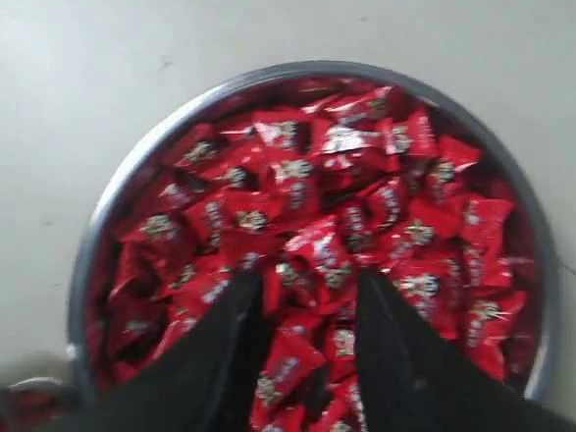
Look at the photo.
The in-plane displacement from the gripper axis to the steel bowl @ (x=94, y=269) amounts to 10.5 centimeters left and 5.4 centimeters down.
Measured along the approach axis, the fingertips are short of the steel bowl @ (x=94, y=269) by 10.8 centimeters.
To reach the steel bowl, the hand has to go left.
